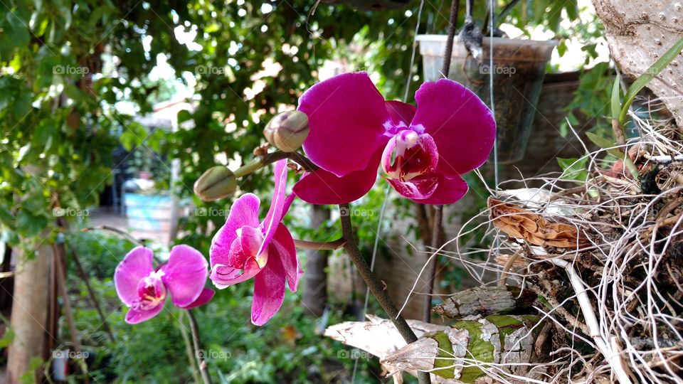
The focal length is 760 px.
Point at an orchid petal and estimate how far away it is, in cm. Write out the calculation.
Position in the image: (344, 122)
Edges: (338, 176), (350, 73)
Size in pixels = sqrt((350 - 338)^2 + (176 - 73)^2) = 104 px
Real size ≈ 4.9 cm
Depth = focal length * real size / size in pixels = 760 * 4.9 / 104 = 35.8 cm
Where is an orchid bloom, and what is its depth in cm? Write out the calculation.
Position in the image: (392, 140)
Edges: (304, 143), (494, 137)
Size in pixels = sqrt((494 - 304)^2 + (143 - 137)^2) = 190 px
Real size ≈ 9.3 cm
Depth = focal length * real size / size in pixels = 760 * 9.3 / 190 = 37.2 cm
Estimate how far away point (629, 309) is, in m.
0.363
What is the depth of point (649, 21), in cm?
44.1
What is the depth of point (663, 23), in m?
0.435
